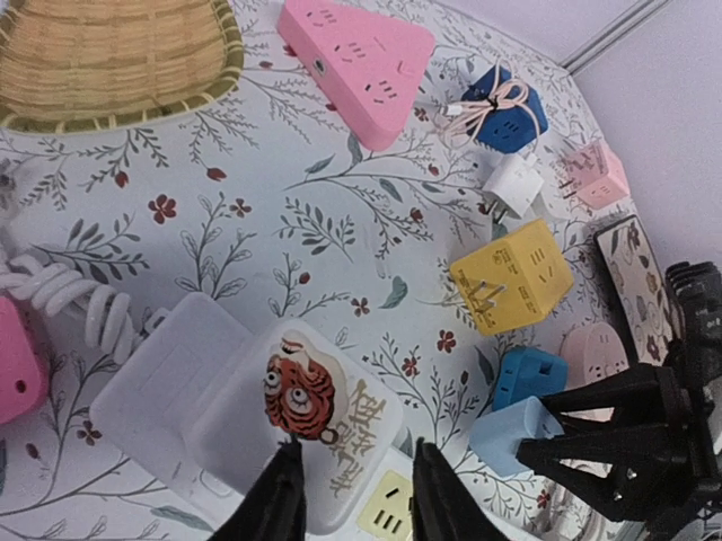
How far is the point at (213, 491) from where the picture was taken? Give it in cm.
13.5
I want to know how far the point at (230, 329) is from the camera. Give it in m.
0.161
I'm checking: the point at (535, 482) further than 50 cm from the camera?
no
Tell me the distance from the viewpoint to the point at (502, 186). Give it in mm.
302
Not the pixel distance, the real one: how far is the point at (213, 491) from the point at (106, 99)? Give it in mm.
220
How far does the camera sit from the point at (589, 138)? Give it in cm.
53.9
